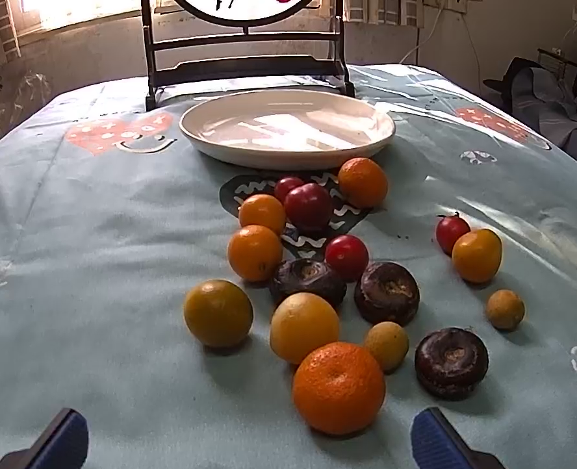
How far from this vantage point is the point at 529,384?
0.194m

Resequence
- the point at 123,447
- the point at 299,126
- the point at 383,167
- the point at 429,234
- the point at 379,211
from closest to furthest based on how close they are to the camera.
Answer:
the point at 123,447, the point at 429,234, the point at 379,211, the point at 383,167, the point at 299,126

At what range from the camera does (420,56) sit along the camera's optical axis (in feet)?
4.315

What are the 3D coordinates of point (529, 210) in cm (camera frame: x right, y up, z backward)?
(25.3, 3.4, -36.5)

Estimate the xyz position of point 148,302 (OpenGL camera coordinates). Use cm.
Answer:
(-9.3, -4.4, -25.1)

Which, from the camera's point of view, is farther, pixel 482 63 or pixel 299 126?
pixel 482 63

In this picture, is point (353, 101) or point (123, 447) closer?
point (123, 447)

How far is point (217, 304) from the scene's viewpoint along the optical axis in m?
0.210

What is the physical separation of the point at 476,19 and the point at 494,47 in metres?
0.137

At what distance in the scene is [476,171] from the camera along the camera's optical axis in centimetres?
43.2

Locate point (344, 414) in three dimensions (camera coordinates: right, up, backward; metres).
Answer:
(0.026, -0.079, -0.164)

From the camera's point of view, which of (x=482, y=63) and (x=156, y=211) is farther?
(x=482, y=63)

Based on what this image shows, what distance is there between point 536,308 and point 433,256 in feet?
0.305

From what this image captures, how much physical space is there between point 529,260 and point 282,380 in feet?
0.774

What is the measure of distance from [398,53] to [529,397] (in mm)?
1366

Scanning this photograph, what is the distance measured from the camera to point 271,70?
0.703 metres

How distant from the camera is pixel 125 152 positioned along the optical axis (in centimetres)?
45.3

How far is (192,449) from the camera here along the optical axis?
164 millimetres

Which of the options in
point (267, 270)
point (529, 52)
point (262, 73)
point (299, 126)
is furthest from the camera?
point (529, 52)

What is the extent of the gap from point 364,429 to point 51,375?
181mm

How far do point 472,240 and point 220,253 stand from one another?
18.8 cm

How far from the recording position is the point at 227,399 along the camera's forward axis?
192 mm

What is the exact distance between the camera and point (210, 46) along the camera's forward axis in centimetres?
121.1
